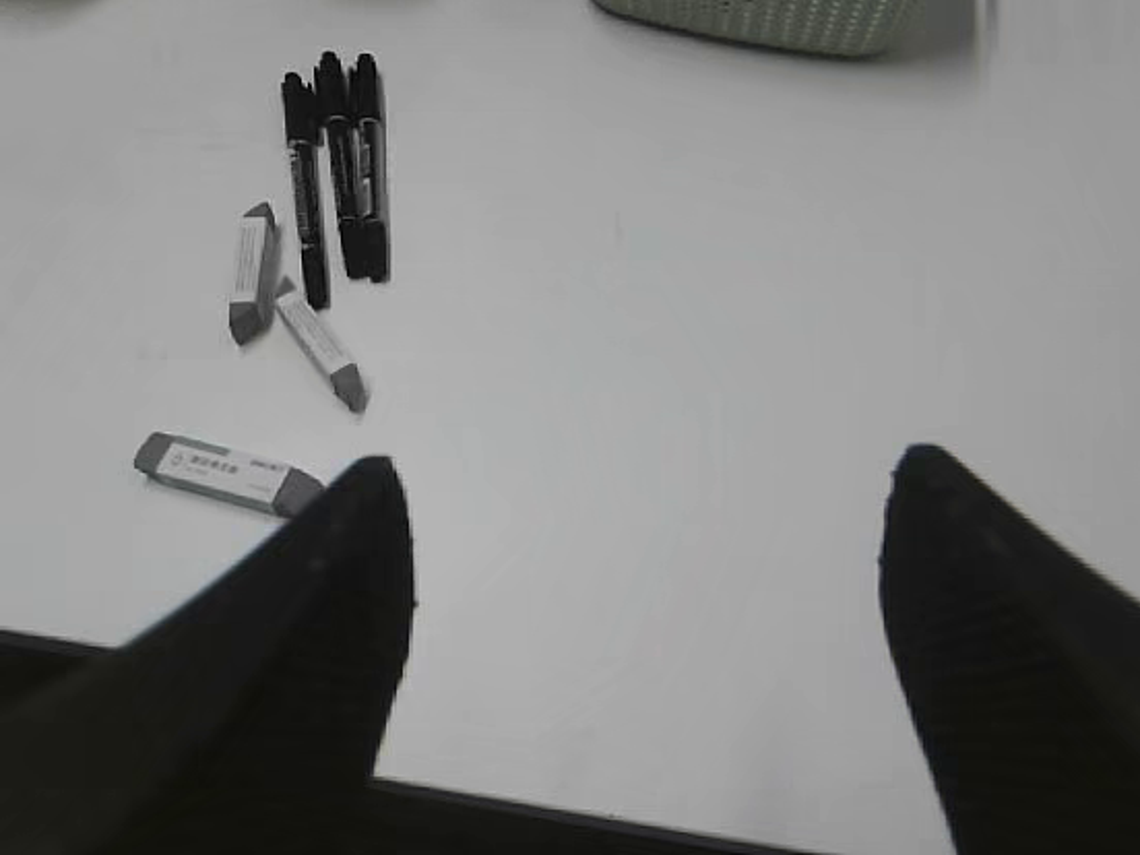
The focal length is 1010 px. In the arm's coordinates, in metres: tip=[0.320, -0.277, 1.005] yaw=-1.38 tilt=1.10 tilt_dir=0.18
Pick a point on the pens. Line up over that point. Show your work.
Pens: at (341, 172)
Where the gripper would land: below the image
Gap right in the image ≈ -0.127 m
Gap up in the image ≈ 0.272 m
Image right, in the arm's axes = (cos(yaw), sin(yaw)) = (cos(-1.38), sin(-1.38)) = (0.190, -0.982)
Image up, in the arm's axes = (-sin(yaw), cos(yaw)) = (0.982, 0.190)
Move = gap right × image right + gap up × image up = -0.127 × (0.190, -0.982) + 0.272 × (0.982, 0.190) = (0.243, 0.176) m
New position = tip + move = (0.320, -0.277) + (0.243, 0.176) = (0.563, -0.101) m
Distance to move = √(0.243² + 0.176²) = 0.300 m
Already lined up (within 0.02 m)? 0.300 ≥ 0.02, so no
